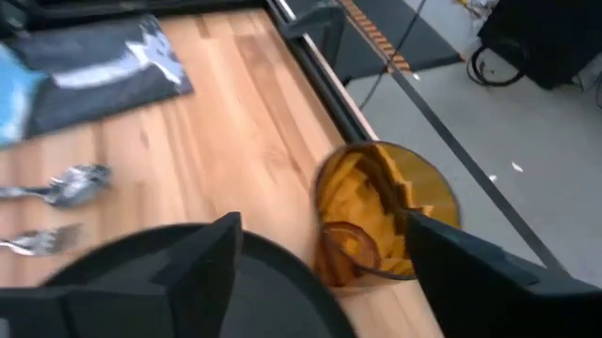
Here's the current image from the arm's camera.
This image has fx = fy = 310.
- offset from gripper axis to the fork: 0.216 m left; 0.086 m down.
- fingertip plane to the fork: 0.113 m.
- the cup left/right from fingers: 0.046 m right.
